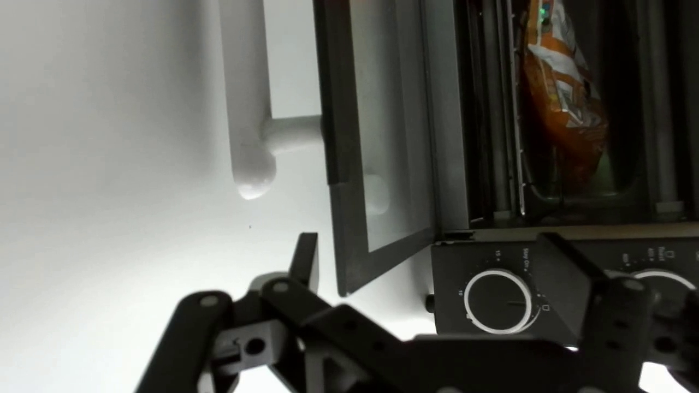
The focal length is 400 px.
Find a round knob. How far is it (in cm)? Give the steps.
Position in the image: (496, 293)
Endpoints: (464, 301), (531, 301)
Apparent span = 531 − 464 = 67 px
True span ≈ 4.2 cm
Depth = focal length × true span ÷ apparent span = 400 × 4.2 ÷ 67 = 25.1 cm
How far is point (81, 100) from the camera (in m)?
0.130
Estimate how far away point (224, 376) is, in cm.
10.9
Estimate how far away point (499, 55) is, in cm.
29.5
